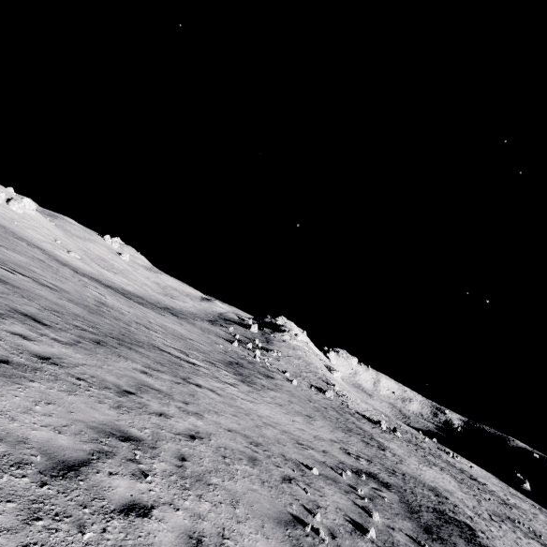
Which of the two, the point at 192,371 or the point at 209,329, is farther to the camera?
the point at 209,329

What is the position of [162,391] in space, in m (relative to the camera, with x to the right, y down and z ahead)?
(-3.77, 4.06, 10.08)

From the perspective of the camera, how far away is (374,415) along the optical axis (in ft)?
217

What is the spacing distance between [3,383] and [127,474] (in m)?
2.72

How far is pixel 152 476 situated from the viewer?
5239 millimetres

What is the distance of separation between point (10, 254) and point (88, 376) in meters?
14.1

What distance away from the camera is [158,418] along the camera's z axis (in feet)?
25.7

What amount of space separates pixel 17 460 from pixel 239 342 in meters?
70.2

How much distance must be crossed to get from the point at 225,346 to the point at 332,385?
119ft

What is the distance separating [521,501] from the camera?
5126cm

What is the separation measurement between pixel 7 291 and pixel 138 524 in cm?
974

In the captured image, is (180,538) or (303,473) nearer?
(180,538)

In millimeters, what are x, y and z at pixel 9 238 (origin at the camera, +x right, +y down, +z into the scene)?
(-20095, -2586, 22880)

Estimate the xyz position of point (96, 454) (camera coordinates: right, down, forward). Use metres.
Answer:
(-2.93, 3.02, 4.90)

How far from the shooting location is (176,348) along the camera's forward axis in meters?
20.3

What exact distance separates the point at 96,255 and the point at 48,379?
8257cm

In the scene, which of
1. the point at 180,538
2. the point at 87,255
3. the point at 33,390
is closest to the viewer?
the point at 180,538

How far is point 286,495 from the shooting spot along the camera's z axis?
780 centimetres

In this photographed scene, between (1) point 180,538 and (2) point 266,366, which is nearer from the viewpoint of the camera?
(1) point 180,538

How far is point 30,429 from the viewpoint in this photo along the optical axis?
451 centimetres

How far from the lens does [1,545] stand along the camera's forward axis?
2744 millimetres

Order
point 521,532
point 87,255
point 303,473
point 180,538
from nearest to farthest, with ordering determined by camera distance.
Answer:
point 180,538 < point 303,473 < point 521,532 < point 87,255

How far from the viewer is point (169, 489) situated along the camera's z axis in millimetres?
5153
